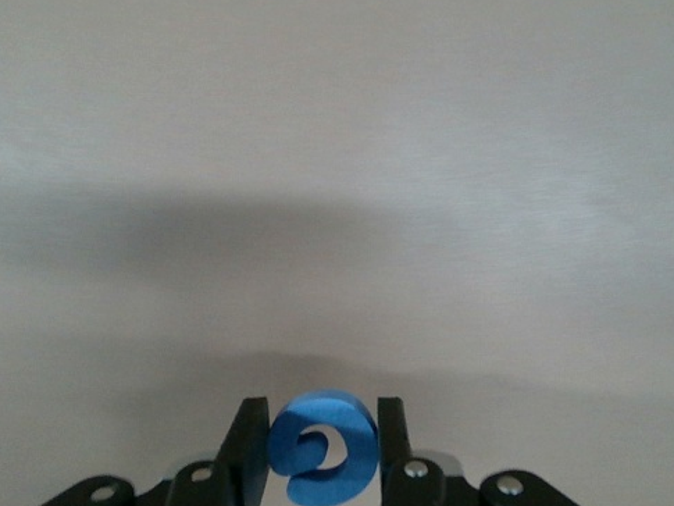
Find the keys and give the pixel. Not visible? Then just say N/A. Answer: N/A
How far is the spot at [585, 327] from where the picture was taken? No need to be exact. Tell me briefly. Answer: Its depth is about 207 millimetres.
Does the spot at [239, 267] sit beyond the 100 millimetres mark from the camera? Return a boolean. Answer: true
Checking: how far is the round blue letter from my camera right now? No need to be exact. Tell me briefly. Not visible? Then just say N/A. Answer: Estimated at 153 millimetres.
